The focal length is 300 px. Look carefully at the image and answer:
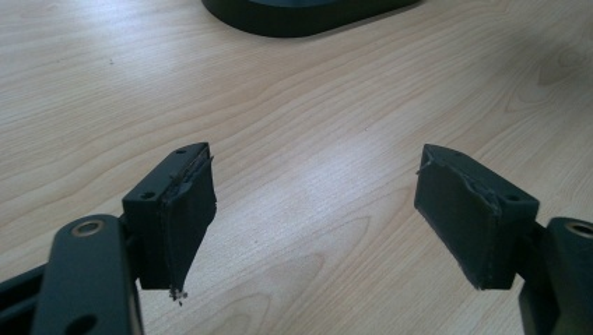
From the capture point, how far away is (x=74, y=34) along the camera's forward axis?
0.240m

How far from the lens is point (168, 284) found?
0.075m

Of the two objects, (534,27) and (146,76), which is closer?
(146,76)

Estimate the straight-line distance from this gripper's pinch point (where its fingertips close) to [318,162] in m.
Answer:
0.098

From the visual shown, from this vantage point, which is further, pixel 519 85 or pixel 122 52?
pixel 519 85

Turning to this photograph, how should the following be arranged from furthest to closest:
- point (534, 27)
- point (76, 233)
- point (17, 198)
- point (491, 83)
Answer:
1. point (534, 27)
2. point (491, 83)
3. point (17, 198)
4. point (76, 233)

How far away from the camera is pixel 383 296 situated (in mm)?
163

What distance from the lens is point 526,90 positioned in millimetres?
288

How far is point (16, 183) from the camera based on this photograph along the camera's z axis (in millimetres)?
168

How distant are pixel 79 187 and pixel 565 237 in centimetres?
21.1

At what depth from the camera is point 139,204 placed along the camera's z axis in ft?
0.229

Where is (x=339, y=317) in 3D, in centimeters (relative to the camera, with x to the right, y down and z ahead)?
(2.2, 7.7, 15.4)

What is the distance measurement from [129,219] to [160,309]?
0.096m

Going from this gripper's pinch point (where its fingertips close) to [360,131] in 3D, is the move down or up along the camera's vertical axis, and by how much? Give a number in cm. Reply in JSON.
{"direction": "up", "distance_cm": 2.2}

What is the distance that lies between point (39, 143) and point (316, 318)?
193 millimetres

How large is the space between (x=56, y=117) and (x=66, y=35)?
0.088 metres

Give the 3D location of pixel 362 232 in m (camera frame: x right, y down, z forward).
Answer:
(0.040, 0.039, 0.182)

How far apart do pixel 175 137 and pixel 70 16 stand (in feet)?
0.528

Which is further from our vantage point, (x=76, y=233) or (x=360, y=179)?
(x=360, y=179)

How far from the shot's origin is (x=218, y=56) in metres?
0.251

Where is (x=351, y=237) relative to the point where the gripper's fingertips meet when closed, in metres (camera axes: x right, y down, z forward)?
(0.028, 0.046, 0.071)

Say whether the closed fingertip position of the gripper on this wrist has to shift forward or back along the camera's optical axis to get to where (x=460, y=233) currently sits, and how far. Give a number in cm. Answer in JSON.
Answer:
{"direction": "back", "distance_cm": 2.4}

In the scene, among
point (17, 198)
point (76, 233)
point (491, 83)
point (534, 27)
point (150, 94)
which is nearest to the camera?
point (76, 233)

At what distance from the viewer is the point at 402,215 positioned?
0.192 m

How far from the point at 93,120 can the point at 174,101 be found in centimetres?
5.2

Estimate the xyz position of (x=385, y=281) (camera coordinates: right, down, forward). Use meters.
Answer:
(0.049, 0.063, 0.168)

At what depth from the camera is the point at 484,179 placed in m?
0.080
